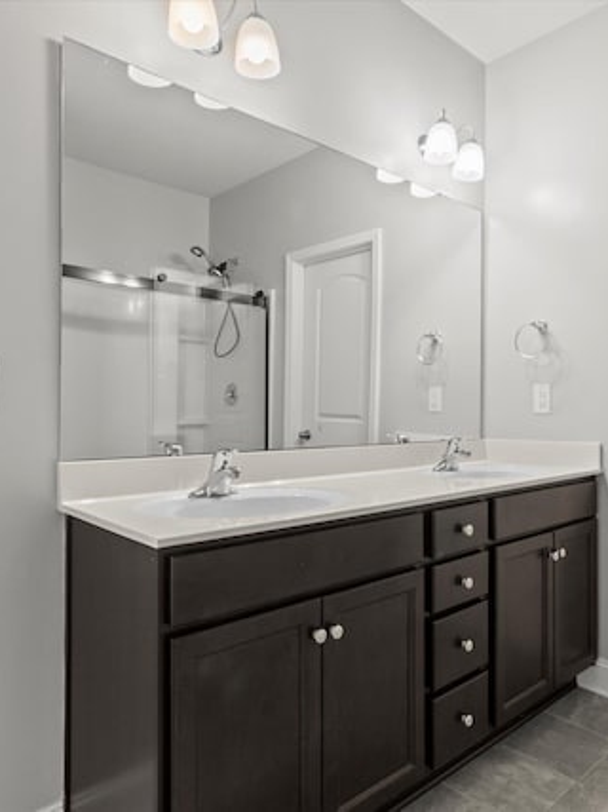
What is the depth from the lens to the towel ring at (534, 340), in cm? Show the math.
Edge pixels: (531, 320), (531, 361)
Physical size across the line of sight: about 16.5 cm
Size in pixels = 361 - 320 = 41 px
Focal length: about 610 px
Depth = focal length * physical size / size in pixels = 610 * 16.5 / 41 = 245.5 cm
